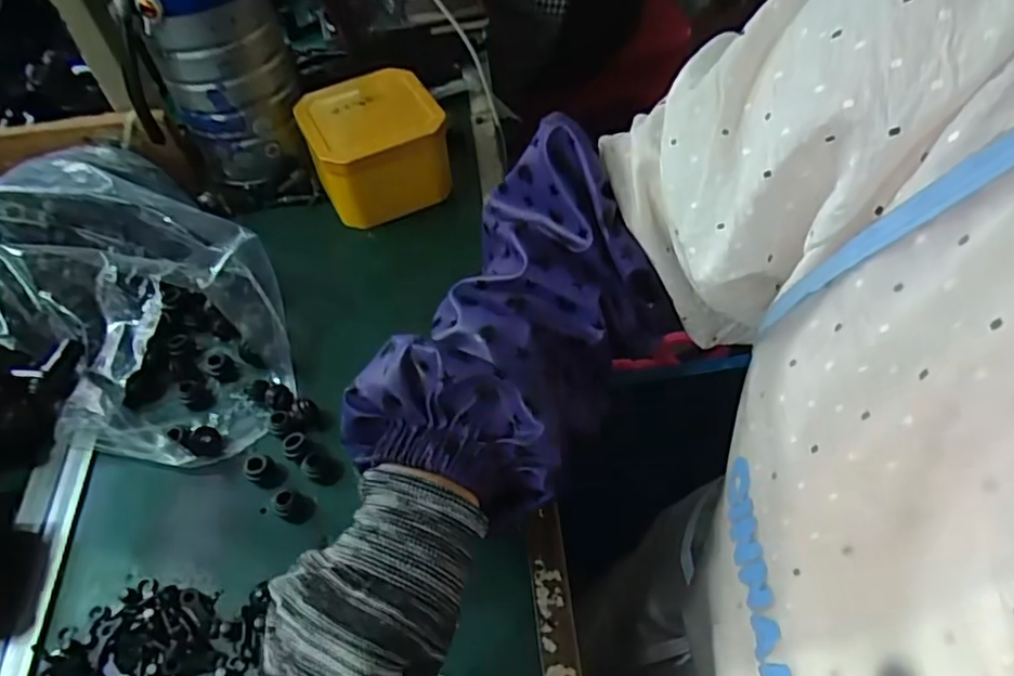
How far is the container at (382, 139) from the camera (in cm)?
52.4
